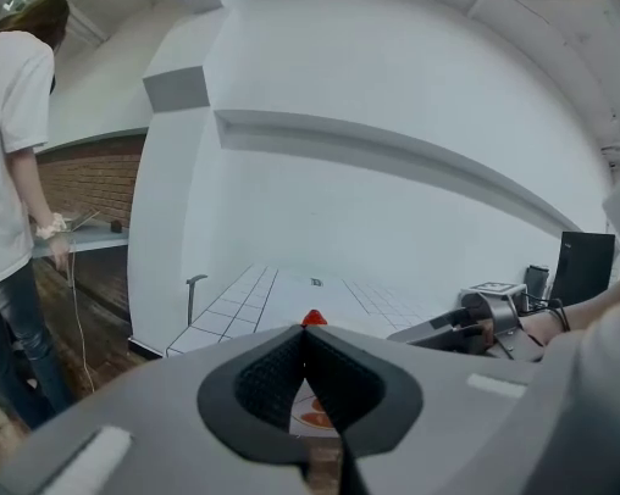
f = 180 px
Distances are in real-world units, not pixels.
The vector from the point at column 455, row 100 to the point at column 372, row 283 has a length of one hundred four centimetres.
In camera coordinates, the point at column 424, row 205 has a depth of eighty-two centimetres.
Measured from the camera, the point at column 455, row 100 is sixty-one centimetres away.
The point at column 267, row 341 sits nine centimetres from the camera.
The point at column 197, row 231 sits deeper in the scene than the point at column 169, row 199, by eleven centimetres.
The camera sees the point at column 428, row 184 at a depth of eighty-one centimetres.
